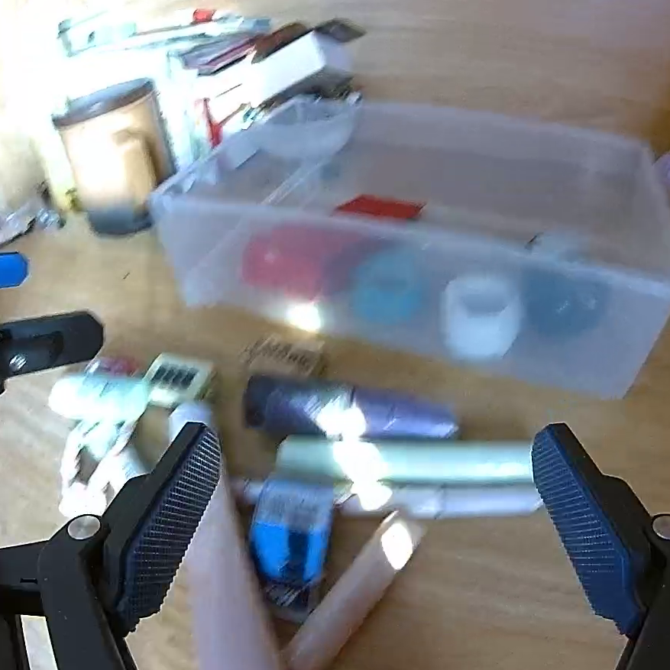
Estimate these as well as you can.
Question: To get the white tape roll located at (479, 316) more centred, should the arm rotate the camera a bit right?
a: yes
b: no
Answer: a

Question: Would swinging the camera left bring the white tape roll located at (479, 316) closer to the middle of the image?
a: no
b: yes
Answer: a

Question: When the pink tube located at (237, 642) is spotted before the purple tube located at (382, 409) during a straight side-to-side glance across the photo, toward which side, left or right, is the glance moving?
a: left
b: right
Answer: b

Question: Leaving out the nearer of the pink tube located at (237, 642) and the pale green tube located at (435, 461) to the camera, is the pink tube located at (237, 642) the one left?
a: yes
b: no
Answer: b

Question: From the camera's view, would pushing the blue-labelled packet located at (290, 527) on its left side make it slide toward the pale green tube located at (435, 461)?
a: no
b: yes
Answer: b

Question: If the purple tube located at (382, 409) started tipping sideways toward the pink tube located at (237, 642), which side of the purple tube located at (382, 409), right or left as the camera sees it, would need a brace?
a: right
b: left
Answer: b

